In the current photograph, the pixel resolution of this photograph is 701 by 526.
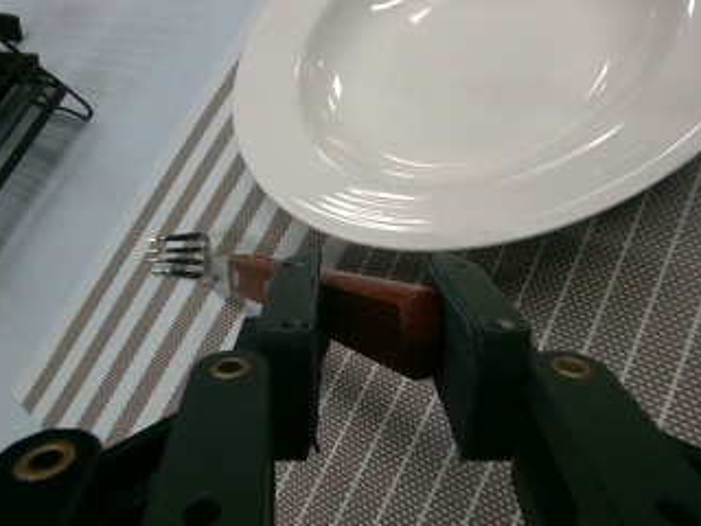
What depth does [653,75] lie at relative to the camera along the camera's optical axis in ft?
0.529

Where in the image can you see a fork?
(331, 294)

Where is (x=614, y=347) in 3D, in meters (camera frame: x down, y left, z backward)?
(0.028, -0.086, -0.158)

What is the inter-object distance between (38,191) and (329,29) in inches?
9.38

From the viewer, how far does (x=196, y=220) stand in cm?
25.4

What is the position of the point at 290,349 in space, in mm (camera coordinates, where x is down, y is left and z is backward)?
(14, 10, -76)

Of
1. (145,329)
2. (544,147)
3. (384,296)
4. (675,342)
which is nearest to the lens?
(384,296)

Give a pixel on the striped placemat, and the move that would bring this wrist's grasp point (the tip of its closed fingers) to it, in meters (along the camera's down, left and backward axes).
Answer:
[638, 318], offset (0.010, -0.090, -0.046)

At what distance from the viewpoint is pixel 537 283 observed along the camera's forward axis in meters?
0.175

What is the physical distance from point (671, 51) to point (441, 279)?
0.132m

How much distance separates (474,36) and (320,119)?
8.1cm

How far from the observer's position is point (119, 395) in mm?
227

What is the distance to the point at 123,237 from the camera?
27.1cm

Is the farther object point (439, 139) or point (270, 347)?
point (439, 139)

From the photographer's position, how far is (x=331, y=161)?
199 mm

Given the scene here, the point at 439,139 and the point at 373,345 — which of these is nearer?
the point at 373,345

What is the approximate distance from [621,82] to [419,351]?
151mm

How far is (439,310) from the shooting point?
0.291ft

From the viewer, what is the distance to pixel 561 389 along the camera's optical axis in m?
0.068

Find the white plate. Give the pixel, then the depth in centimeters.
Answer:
(515, 99), 20.0 centimeters
